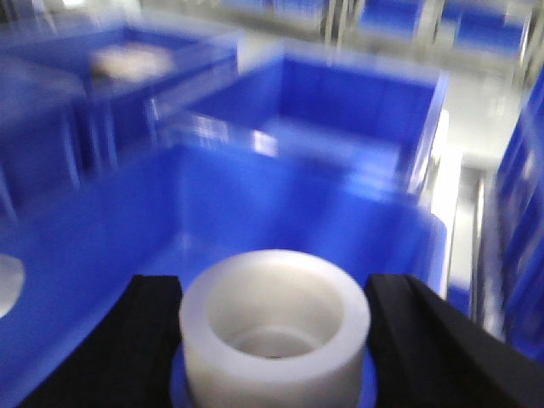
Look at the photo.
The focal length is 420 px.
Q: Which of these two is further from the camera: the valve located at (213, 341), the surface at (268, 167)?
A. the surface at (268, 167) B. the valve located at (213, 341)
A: A
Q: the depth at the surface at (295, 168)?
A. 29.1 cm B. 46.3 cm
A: B
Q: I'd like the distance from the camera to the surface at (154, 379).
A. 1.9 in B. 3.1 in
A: B
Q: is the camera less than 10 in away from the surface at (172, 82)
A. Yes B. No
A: B
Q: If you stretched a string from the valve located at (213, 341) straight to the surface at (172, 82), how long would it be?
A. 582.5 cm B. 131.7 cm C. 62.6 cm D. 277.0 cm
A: C
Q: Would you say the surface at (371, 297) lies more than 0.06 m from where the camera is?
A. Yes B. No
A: A
